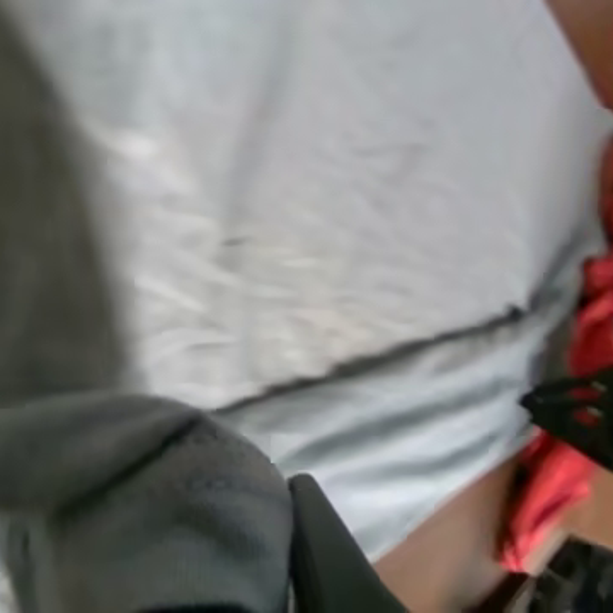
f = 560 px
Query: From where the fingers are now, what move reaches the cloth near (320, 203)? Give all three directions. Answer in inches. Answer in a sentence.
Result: It's 0.7 in to the right, 0.6 in up and 5.5 in forward.
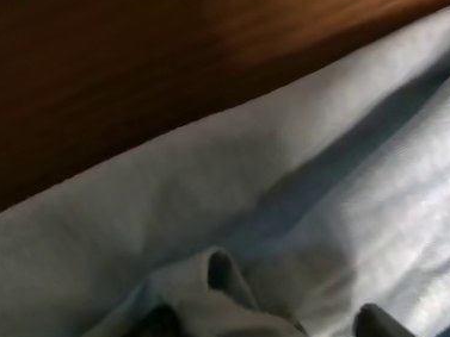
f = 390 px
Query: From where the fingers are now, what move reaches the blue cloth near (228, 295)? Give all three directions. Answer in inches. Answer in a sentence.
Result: It's 0.3 in to the left, 0.3 in up and 0.1 in forward.
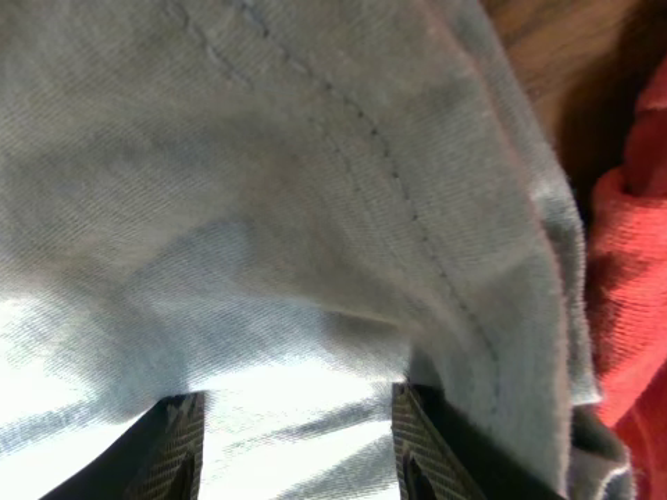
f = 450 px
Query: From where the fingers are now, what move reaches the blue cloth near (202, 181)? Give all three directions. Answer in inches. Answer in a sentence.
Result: It's 0.5 in to the left, 2.0 in up and 0.2 in back.
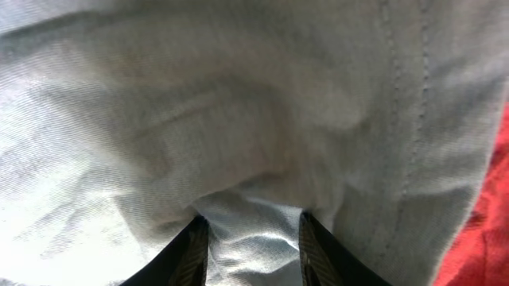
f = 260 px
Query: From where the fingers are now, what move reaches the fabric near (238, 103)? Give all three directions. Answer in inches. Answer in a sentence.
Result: It's 0.2 in to the left, 2.0 in up and 0.0 in forward.
